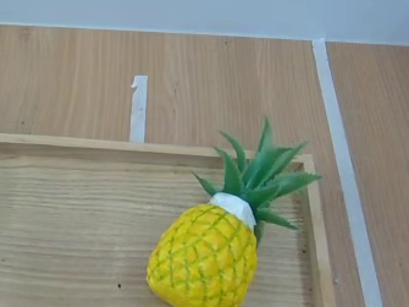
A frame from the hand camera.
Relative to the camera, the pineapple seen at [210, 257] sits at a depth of twenty-six centimetres.
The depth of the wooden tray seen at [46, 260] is thirty centimetres.
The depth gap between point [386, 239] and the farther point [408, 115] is eight centimetres.
